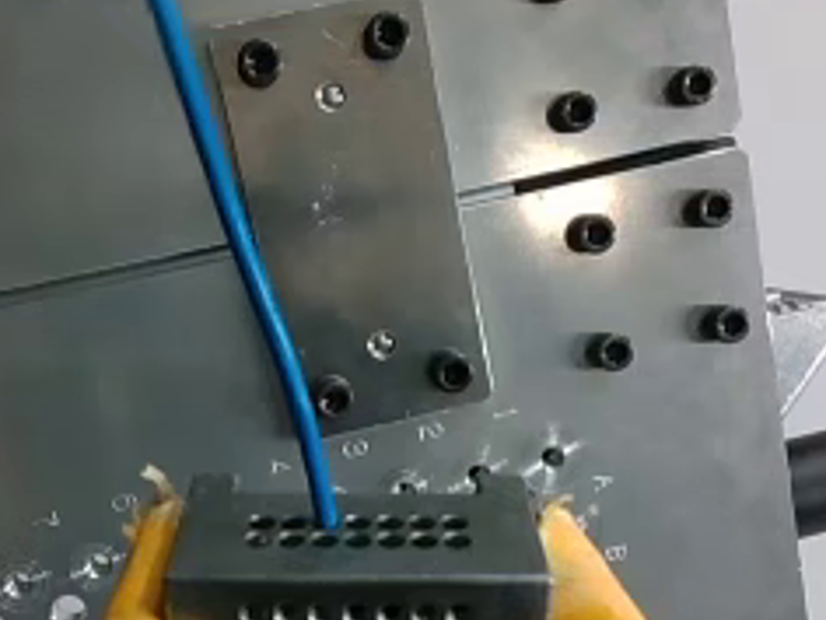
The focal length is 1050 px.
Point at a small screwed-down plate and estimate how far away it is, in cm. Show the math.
Location: (334, 110)
Edges: (312, 12), (397, 417)
Size in pixels = sqrt((397 - 312)^2 + (417 - 12)^2) = 414 px
Physical size: about 9.7 cm
Depth = focal length * physical size / size in pixels = 1050 * 9.7 / 414 = 24.6 cm
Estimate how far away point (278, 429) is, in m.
0.26
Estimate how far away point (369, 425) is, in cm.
26.2
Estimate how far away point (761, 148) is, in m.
0.30
